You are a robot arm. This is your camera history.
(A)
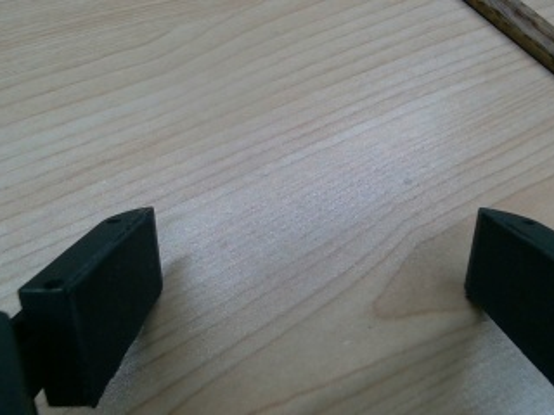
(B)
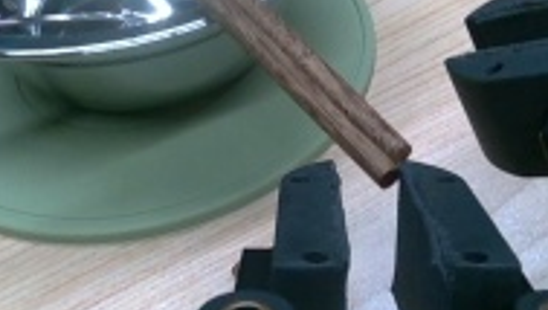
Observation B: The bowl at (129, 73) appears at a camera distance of 170mm.
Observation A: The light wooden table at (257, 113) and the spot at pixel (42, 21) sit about 101mm from each other.
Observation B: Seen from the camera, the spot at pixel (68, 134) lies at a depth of 196mm.
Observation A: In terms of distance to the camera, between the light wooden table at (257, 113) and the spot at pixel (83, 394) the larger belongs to the light wooden table at (257, 113).
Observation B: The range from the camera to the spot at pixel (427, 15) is 226mm.
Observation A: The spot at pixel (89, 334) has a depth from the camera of 64mm.
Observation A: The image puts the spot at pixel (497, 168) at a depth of 121mm.
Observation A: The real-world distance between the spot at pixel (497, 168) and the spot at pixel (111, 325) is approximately 119mm.
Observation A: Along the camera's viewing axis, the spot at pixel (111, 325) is 70mm out.
